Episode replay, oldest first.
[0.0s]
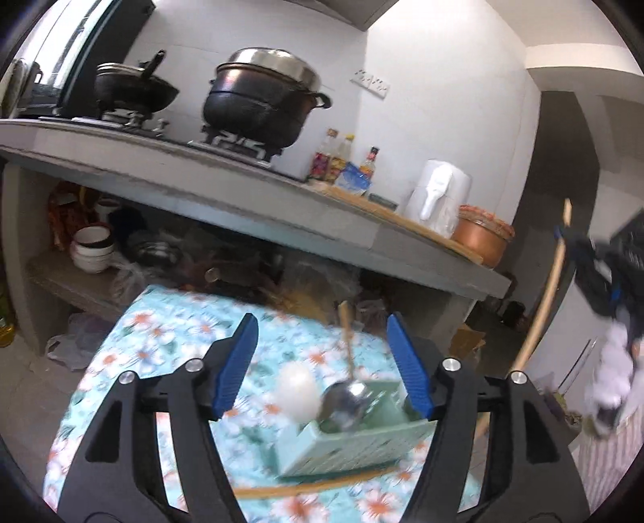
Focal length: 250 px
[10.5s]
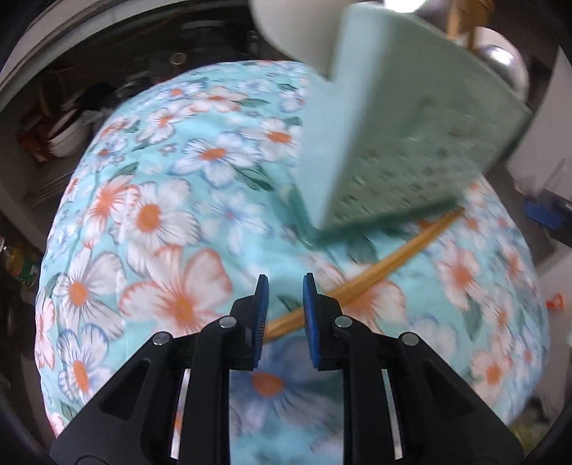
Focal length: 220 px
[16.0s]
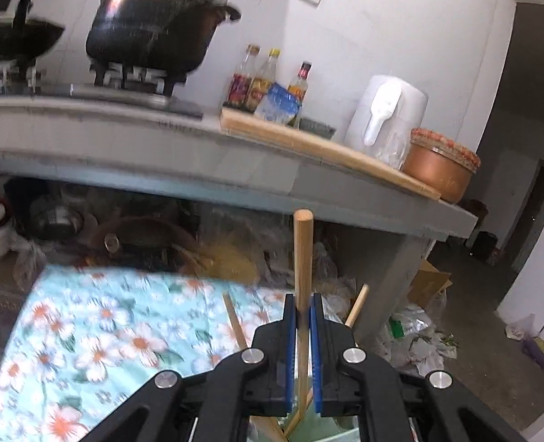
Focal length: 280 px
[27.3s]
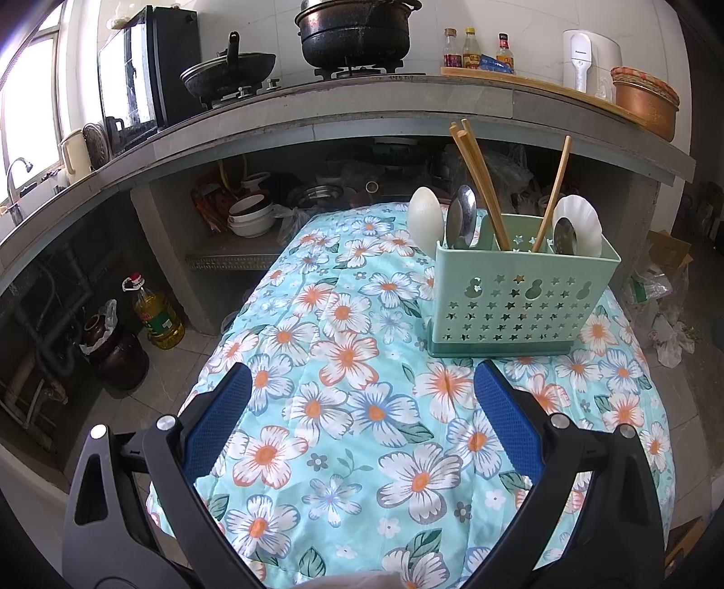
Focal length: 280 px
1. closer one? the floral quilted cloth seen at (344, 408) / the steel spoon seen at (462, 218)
steel spoon
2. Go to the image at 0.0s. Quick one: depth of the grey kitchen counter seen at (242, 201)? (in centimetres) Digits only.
37.8
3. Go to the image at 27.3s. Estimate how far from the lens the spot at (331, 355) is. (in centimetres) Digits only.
28.3
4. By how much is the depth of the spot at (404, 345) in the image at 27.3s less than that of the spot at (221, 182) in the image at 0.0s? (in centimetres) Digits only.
6.1
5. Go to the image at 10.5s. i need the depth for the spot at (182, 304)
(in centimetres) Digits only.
10.4
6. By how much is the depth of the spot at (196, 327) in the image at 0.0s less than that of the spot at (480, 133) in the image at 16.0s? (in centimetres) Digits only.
91.8
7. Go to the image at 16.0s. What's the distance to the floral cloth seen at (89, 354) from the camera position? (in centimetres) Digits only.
26.8
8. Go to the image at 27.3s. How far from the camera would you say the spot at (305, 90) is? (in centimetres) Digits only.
39.5
